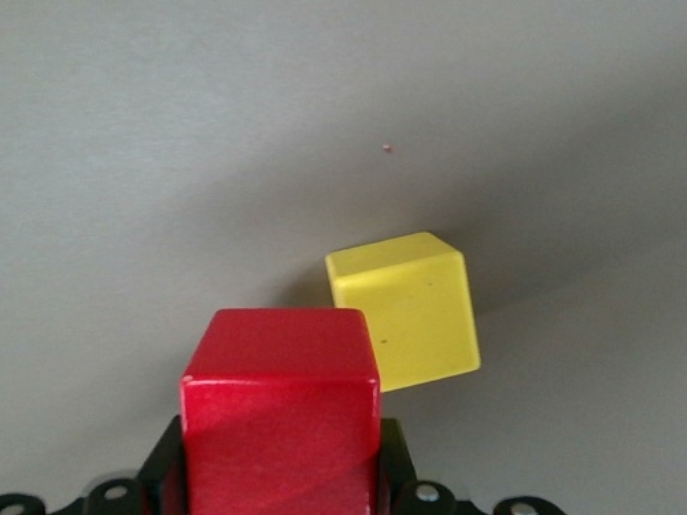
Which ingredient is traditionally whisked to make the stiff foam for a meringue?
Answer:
Egg whites
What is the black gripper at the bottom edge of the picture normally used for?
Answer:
It is normally used for grasping and holding objects.
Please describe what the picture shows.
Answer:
The picture shows a red cube at the black gripper in the foreground, with a yellow cube just behind it on a plain grey surface.
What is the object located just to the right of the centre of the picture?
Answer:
It is a yellow cube.
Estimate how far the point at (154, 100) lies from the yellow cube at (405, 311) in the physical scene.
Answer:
roughly 13.8 cm
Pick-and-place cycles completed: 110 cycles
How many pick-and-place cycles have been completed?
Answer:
A total of 110 cycles have been completed.
